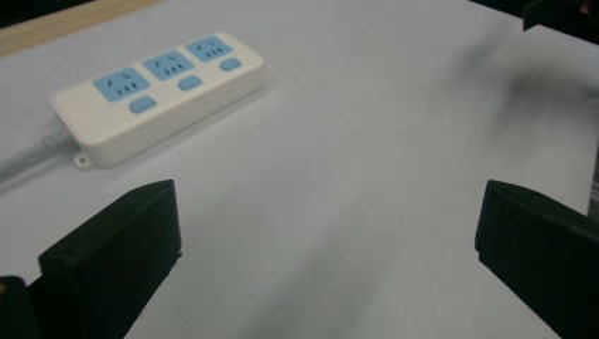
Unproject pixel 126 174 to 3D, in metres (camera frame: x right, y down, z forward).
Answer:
(-0.131, 0.004, 0.231)

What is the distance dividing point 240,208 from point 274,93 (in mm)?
132

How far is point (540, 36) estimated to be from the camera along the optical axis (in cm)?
43.5

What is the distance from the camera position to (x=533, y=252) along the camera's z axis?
2.75 inches

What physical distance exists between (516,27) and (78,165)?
0.567 meters

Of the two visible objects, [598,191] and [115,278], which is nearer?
[115,278]

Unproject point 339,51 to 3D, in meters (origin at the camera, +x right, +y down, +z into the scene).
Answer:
(0.047, -0.140, 0.362)

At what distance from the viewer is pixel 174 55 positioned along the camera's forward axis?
0.902 feet

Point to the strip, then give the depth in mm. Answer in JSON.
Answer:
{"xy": [158, 96], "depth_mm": 244}

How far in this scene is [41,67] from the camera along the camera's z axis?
0.964 feet

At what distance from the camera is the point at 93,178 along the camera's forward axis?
226 millimetres

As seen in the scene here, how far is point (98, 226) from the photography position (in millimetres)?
64

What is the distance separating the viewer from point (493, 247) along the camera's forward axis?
81 mm

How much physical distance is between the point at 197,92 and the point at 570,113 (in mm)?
388

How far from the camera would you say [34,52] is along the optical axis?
30.5 centimetres

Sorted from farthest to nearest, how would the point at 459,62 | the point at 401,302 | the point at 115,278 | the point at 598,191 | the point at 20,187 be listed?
1. the point at 459,62
2. the point at 598,191
3. the point at 20,187
4. the point at 401,302
5. the point at 115,278

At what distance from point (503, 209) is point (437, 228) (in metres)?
0.165

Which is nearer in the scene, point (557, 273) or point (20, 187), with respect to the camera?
point (557, 273)
